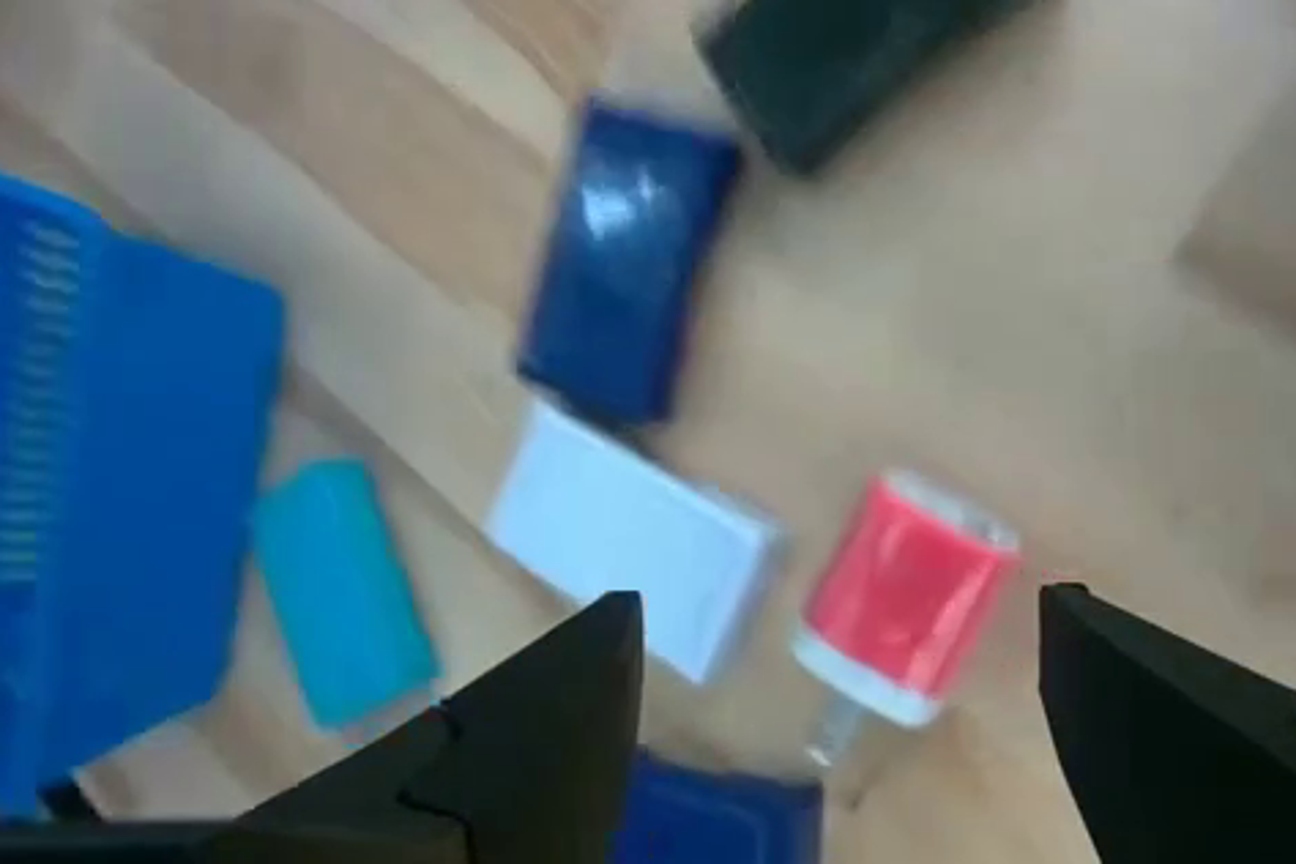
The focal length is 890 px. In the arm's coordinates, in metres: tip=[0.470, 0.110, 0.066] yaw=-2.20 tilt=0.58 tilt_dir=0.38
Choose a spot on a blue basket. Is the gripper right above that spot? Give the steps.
Blue basket: pixel (88, 343)
Going straight down, the gripper lands at: (970, 589)
Offset right in the picture: about -0.190 m
Offset up in the picture: about 0.046 m
Picture right, in the arm's axes = (cos(yaw), sin(yaw)) = (cos(-2.20), sin(-2.20)) = (-0.589, -0.808)
Picture up, in the arm's axes = (-sin(yaw), cos(yaw)) = (0.808, -0.589)
Move = offset right * picture right + offset up * picture up = -0.190 * (-0.589, -0.808) + 0.046 * (0.808, -0.589) = (0.149, 0.126) m
New position = tip + move = (0.470, 0.110) + (0.149, 0.126) = (0.619, 0.236) m
Distance to move = sqrt(0.149^2 + 0.126^2) = 0.195 m
Lined up (within 0.02 m)? 0.195 >= 0.02, so no
